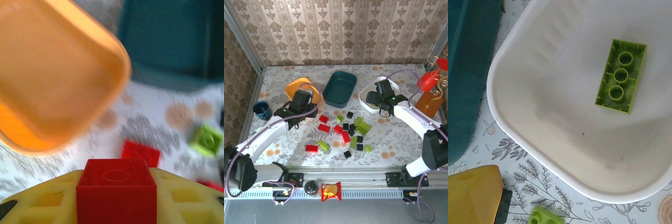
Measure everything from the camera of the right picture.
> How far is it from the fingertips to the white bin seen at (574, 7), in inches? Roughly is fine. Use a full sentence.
The distance from the fingertips to the white bin seen at (574, 7) is 7 inches.
